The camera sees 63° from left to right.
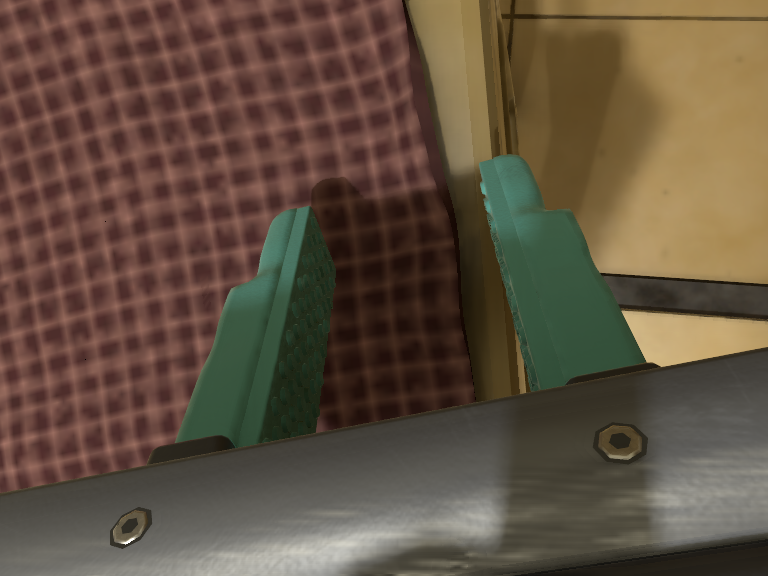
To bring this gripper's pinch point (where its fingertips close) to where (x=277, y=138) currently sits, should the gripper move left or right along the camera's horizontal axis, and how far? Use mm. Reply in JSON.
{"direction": "left", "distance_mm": 35}

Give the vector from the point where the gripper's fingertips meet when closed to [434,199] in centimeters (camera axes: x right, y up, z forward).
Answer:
(0.9, 0.7, 1.5)

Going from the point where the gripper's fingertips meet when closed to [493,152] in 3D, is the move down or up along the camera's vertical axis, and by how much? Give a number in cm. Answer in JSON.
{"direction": "up", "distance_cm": 2.1}

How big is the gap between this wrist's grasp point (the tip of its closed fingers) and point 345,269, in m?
0.03

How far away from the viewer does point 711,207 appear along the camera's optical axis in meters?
0.63

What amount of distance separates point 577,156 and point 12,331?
1.872ft

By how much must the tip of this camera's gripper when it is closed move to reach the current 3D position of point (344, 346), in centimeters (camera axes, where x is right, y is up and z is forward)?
(-1.6, -3.3, 2.4)

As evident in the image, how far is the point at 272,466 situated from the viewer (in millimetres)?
67

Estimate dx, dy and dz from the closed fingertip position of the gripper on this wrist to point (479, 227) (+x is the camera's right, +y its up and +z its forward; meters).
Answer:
(0.022, 0.000, 0.023)

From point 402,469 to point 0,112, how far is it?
0.614 feet

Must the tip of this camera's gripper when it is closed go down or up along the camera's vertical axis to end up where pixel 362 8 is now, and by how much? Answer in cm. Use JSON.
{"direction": "up", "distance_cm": 5.9}

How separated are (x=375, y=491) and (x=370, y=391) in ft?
0.38

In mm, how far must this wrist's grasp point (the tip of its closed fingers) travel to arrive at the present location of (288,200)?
41

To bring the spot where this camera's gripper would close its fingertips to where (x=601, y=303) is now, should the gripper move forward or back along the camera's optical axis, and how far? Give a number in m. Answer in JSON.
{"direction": "back", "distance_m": 0.060}

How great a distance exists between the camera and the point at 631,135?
63.6 centimetres

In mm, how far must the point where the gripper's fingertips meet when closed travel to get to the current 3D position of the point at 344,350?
45

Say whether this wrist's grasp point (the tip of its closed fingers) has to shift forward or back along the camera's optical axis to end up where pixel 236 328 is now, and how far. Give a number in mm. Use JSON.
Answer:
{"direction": "back", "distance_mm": 38}

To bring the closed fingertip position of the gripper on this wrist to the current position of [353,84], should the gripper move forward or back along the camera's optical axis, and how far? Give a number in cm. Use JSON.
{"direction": "forward", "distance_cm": 2.0}

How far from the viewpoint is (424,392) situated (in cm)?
17.5

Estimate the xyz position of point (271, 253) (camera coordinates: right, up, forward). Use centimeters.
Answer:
(-2.4, 0.7, 13.4)
